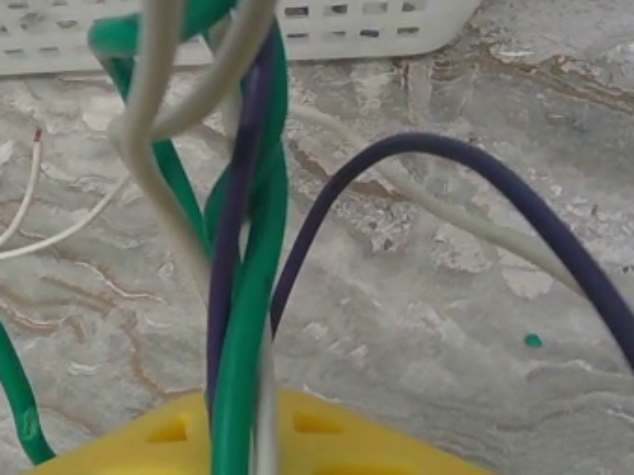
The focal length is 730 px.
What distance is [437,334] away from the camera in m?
0.183

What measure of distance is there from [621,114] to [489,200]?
0.050m

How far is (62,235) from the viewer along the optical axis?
0.644ft

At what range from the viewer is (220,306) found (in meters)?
0.075

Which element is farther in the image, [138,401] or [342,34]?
[342,34]

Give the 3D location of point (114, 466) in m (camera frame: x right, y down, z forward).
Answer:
(-0.020, 0.023, 0.073)

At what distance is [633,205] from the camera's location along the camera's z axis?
0.660 feet

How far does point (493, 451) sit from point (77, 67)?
156 mm

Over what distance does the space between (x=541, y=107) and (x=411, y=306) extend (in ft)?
0.250

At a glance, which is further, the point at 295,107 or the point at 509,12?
the point at 509,12

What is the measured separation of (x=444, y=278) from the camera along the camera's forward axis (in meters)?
0.191

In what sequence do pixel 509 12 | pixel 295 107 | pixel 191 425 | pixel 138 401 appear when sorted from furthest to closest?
pixel 509 12 > pixel 295 107 > pixel 138 401 > pixel 191 425

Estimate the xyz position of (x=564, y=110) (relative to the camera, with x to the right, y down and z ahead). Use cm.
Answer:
(7.1, -3.7, 21.7)

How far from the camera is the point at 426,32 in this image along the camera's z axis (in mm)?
205

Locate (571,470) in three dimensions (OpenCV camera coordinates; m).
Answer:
(0.054, 0.049, 0.168)

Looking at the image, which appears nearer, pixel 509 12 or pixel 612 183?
pixel 612 183

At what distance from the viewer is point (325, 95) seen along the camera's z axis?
0.221 metres

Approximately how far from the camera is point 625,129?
0.702ft

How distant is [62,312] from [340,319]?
0.071 metres

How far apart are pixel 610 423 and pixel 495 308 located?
3.4 centimetres

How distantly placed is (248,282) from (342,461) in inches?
0.79

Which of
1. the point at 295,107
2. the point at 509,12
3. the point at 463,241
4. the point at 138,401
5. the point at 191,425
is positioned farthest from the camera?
the point at 509,12

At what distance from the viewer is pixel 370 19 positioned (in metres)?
0.196
